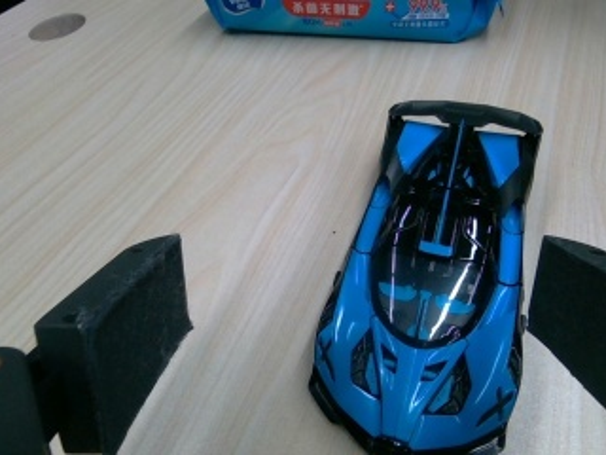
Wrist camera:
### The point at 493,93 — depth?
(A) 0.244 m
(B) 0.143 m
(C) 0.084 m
(A) 0.244 m

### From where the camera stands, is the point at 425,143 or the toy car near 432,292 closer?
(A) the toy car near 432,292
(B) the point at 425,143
(A) the toy car near 432,292

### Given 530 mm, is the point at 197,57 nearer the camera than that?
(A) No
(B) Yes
(B) Yes

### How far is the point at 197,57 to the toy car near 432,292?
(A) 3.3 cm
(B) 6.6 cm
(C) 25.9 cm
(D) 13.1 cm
(C) 25.9 cm

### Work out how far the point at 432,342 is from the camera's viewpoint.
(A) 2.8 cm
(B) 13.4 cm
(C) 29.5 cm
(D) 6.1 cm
(B) 13.4 cm

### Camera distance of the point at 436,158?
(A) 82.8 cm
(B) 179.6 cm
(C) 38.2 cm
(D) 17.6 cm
(D) 17.6 cm

